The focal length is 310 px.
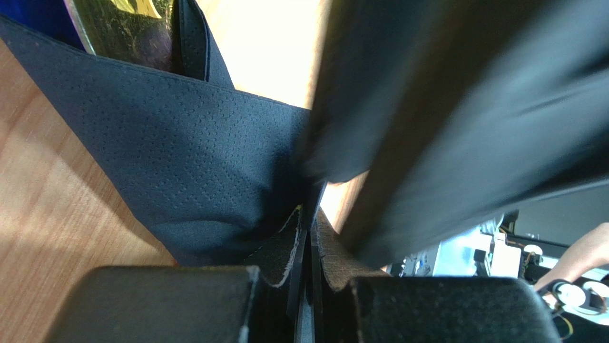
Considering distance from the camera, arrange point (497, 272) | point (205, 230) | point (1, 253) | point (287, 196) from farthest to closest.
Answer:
point (497, 272)
point (287, 196)
point (205, 230)
point (1, 253)

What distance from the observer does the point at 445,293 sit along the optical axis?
0.032 meters

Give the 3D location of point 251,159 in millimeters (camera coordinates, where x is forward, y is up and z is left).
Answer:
(92, 4, 17)

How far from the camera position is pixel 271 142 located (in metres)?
0.097

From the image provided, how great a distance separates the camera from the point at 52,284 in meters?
0.076

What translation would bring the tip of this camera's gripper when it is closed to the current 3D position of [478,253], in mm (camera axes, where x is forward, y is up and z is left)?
(592, -172, -410)

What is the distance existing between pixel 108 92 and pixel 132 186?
25 millimetres

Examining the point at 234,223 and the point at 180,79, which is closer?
the point at 180,79

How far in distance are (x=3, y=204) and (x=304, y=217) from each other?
8.7 centimetres

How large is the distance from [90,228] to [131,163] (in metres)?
0.023

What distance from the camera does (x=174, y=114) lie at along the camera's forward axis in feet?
0.241

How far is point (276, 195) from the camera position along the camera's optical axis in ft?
0.356

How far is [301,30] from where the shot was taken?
140 mm

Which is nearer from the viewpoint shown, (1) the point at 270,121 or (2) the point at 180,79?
(2) the point at 180,79

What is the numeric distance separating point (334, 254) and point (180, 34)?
0.077m

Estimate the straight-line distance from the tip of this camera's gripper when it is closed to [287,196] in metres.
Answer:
0.037

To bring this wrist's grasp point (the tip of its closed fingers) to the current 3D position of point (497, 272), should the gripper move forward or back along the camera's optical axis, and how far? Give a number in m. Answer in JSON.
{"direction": "forward", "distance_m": 0.736}

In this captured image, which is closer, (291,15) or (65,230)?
(65,230)

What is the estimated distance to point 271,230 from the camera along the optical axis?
113 millimetres

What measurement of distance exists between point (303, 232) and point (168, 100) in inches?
2.43

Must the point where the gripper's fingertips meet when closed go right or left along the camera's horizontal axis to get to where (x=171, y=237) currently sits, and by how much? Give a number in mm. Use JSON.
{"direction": "left", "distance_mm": 39}

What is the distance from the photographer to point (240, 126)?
3.37 inches

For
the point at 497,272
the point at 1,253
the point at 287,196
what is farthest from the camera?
the point at 497,272

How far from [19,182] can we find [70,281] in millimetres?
28

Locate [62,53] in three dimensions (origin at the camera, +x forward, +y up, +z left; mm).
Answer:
(62, 24, 50)

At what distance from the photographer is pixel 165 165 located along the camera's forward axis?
0.078 m

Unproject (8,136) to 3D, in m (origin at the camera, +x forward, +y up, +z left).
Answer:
(0.066, 0.008, 0.065)
